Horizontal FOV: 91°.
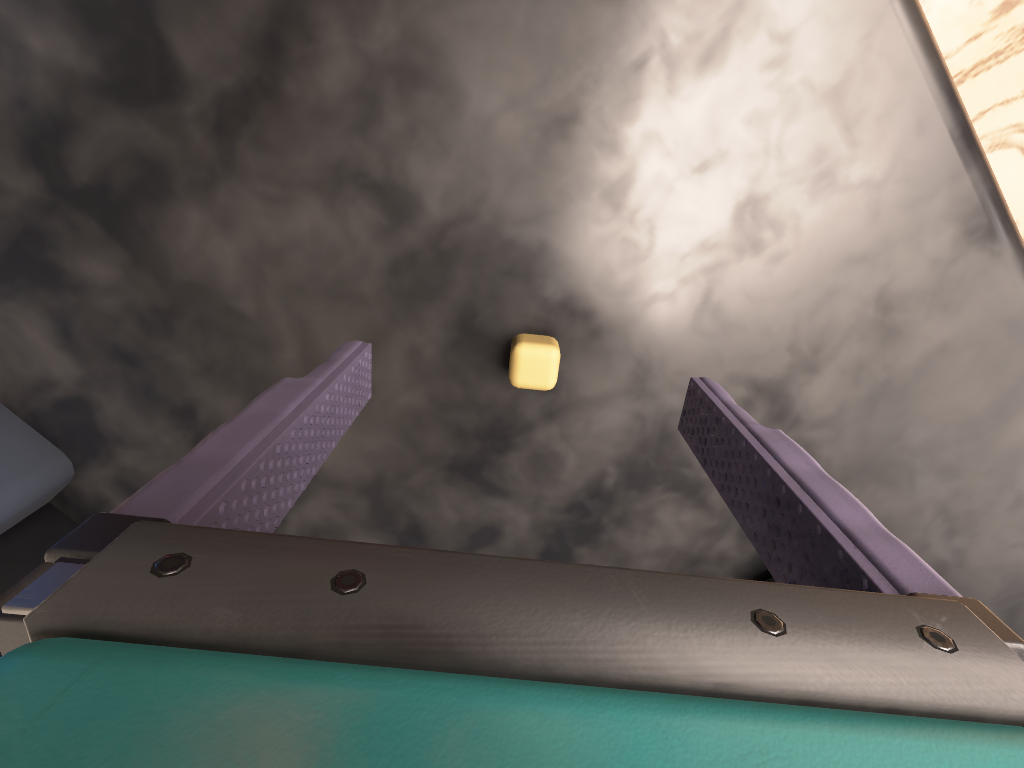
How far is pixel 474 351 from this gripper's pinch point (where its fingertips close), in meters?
0.084

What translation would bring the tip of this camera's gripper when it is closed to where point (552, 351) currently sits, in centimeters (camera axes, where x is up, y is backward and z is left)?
(1.8, -5.0, -1.4)

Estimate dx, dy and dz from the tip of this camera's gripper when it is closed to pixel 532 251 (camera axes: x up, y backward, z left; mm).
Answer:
(70, -56, -4)

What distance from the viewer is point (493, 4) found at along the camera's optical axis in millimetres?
225

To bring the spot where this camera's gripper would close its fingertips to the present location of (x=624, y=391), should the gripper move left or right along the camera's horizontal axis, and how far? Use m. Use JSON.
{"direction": "right", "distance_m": 0.058}

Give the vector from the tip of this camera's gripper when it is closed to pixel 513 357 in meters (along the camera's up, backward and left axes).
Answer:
(0.015, -0.052, 0.006)

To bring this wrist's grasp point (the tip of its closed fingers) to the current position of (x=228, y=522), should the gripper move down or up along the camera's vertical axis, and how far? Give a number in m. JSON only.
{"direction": "down", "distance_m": 0.027}

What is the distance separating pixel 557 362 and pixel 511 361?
2.4 cm

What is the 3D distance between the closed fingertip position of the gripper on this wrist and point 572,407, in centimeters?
9.4

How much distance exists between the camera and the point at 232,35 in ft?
0.758

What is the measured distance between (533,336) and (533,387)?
0.028 metres

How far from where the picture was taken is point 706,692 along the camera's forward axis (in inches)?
2.40

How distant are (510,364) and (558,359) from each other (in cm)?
2.5

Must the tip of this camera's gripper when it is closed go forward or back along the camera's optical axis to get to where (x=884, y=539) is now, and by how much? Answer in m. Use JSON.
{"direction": "back", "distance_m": 0.097}

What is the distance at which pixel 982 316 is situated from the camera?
0.272m

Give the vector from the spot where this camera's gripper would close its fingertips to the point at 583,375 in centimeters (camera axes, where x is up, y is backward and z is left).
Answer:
(0.6, -8.1, -3.4)

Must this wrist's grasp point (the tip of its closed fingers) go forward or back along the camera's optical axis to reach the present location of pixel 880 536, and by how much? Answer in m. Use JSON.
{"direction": "back", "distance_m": 0.096}

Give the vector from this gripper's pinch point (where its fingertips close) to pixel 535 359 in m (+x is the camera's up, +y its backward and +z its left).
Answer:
(0.014, -0.050, -0.005)

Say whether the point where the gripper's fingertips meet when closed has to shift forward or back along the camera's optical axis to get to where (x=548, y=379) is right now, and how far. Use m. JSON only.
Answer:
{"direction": "forward", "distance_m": 0.054}

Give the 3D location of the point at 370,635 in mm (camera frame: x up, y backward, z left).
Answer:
(-31, -62, 17)
